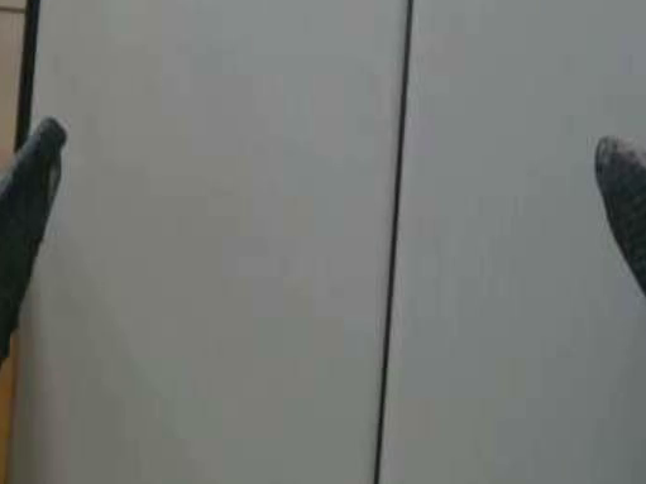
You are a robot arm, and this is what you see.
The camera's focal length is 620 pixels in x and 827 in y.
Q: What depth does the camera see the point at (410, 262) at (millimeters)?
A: 870 millimeters
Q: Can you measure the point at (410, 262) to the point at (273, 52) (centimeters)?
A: 29.3 centimeters
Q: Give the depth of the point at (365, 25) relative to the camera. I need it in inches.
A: 33.6 inches
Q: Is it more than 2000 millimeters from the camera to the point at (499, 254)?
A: no
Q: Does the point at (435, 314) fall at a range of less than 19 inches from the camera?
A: no
